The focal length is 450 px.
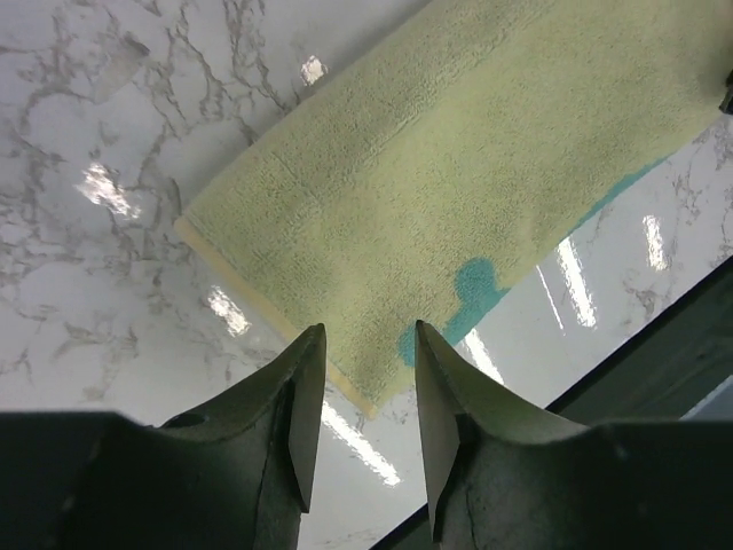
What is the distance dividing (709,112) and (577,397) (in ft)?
0.645

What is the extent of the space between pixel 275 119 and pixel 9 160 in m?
0.091

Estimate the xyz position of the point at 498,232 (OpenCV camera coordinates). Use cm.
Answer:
(5.8, -2.1, 20.8)

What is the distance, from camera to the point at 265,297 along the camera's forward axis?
0.571ft

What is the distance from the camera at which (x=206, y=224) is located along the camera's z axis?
0.162 m

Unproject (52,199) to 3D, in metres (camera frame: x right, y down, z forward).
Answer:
(-0.115, -0.027, 0.158)

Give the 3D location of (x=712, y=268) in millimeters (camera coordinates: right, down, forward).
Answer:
(251, -6, 327)

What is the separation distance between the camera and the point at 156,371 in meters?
0.197

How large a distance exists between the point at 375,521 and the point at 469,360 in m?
0.127

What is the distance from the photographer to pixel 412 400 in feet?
0.862

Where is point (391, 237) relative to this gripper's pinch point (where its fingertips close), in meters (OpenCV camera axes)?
(0.009, -0.035, 0.038)

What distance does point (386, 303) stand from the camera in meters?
0.194

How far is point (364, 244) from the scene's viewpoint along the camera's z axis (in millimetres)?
182

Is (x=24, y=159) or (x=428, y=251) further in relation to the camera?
(x=428, y=251)

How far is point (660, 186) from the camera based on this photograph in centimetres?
27.3

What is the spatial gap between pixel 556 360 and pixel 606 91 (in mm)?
170

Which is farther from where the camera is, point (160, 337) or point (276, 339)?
point (276, 339)

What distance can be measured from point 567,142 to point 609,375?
0.198 meters

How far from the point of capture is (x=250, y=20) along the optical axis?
0.160 m

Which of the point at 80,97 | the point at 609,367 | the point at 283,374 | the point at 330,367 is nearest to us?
the point at 283,374

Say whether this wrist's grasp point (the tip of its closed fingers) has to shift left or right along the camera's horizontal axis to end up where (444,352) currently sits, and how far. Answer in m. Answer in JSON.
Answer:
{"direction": "right", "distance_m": 0.019}

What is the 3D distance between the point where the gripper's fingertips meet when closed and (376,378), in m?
0.053

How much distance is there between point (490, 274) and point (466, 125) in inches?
2.70

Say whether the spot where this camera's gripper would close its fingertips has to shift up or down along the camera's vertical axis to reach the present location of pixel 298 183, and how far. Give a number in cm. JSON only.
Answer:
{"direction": "up", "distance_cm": 5.2}

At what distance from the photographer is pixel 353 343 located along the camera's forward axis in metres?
0.191

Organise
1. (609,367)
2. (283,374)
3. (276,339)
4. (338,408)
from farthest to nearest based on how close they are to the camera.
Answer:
(609,367) > (338,408) > (276,339) > (283,374)

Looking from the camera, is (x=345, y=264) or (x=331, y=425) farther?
(x=331, y=425)
